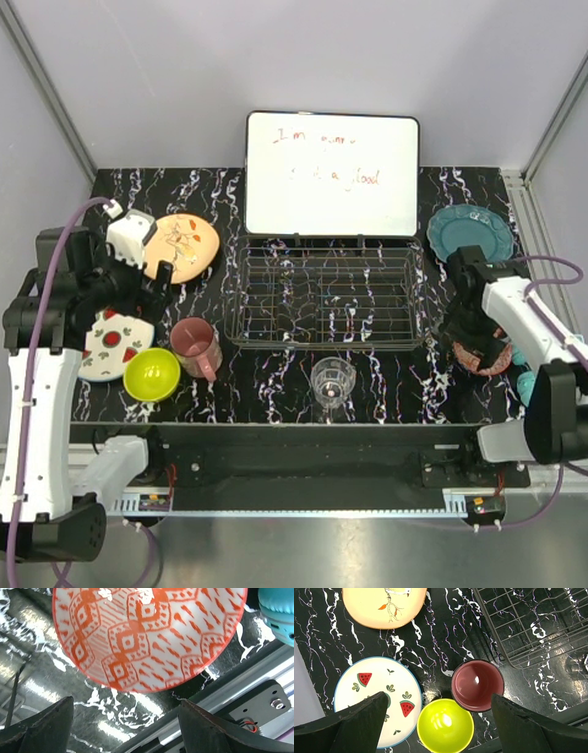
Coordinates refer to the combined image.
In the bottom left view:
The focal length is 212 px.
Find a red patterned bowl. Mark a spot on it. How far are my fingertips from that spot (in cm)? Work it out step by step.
Where the fingertips would meet: pixel (124, 703), depth ≈ 14.9 cm
Red patterned bowl: pixel (150, 614), depth ≈ 17.3 cm
Ahead = object depth - fingertip depth = 17.3 - 14.9 = 2.4 cm
Right of the fingertips ≈ 2.1 cm
Down from the fingertips ≈ -7.0 cm
Distance = √(ahead² + right² + down²) = √(2.4² + 2.1² + (-7.0)²) = 7.7 cm
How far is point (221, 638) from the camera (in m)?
0.148
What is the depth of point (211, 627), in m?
0.152
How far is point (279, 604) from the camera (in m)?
0.143
